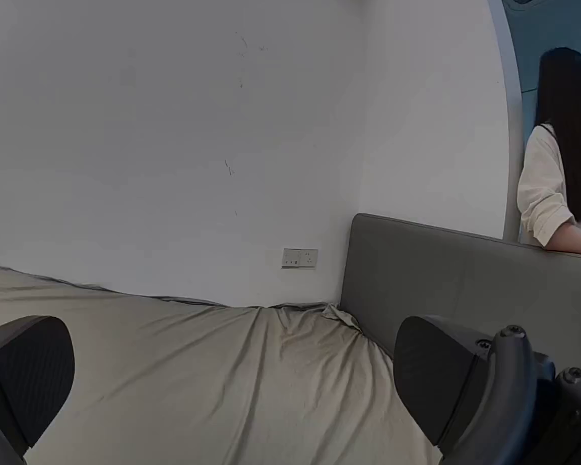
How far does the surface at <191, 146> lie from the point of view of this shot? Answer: around 116.9 centimeters
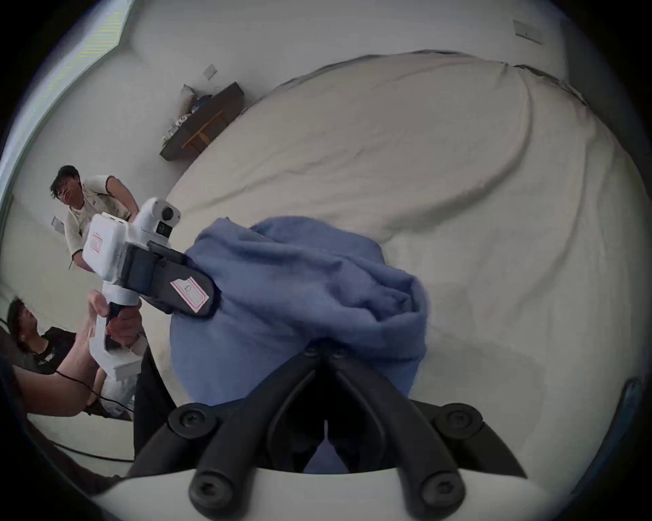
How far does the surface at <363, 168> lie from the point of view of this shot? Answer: around 21.5 centimeters
